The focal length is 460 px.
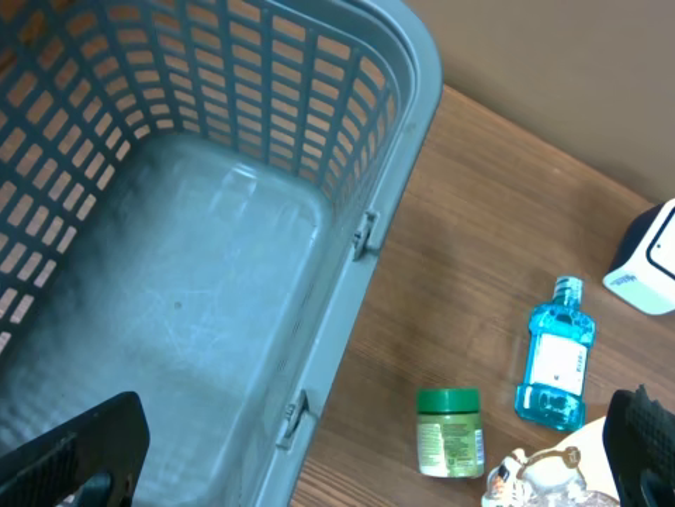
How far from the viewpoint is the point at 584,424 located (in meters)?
0.50

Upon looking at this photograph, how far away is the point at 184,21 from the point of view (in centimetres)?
37.6

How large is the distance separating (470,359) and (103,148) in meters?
0.44

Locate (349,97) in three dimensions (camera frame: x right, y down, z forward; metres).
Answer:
(0.010, -0.126, 0.371)

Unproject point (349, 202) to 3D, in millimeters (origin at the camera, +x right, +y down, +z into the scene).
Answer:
(11, -44, 395)

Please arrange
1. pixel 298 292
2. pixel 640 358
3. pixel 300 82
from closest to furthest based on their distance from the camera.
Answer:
pixel 300 82, pixel 298 292, pixel 640 358

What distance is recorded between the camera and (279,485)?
21.3cm

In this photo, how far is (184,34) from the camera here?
1.275 feet

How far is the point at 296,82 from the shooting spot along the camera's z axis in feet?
1.27

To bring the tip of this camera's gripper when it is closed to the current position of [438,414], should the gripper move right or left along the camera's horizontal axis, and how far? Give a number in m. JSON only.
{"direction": "right", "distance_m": 0.092}

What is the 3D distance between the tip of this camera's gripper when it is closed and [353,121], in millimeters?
325

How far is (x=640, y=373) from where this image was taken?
534 mm

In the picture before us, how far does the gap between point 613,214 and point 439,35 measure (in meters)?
0.34

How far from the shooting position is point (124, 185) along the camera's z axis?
49.4 cm

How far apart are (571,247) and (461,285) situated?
16.7 cm

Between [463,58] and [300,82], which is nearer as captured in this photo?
[300,82]

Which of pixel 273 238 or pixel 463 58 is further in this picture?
pixel 463 58

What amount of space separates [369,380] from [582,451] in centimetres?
24.9

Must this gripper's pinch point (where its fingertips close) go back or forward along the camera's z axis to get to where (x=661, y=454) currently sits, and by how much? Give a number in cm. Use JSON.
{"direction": "back", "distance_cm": 2.4}

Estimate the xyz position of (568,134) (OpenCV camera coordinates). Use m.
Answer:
(0.319, -0.164, 0.600)

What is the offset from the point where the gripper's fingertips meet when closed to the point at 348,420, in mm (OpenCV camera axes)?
(4, 144, 392)

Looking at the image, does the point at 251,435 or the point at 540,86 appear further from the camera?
the point at 540,86

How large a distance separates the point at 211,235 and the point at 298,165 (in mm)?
118

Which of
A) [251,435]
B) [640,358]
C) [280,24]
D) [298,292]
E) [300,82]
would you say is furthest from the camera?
[640,358]

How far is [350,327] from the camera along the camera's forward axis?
0.25 metres

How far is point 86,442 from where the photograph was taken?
0.265 ft

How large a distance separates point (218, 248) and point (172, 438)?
188mm
